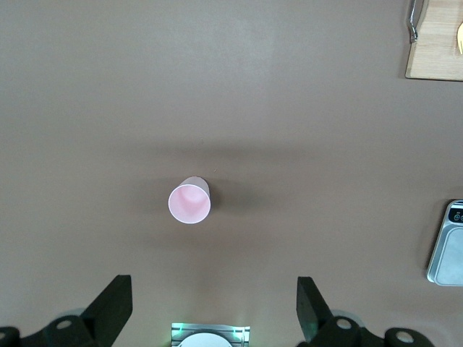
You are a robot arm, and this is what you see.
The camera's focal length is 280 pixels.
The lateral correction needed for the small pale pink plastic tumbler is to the left.
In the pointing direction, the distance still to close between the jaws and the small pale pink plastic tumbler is 0.408 m.
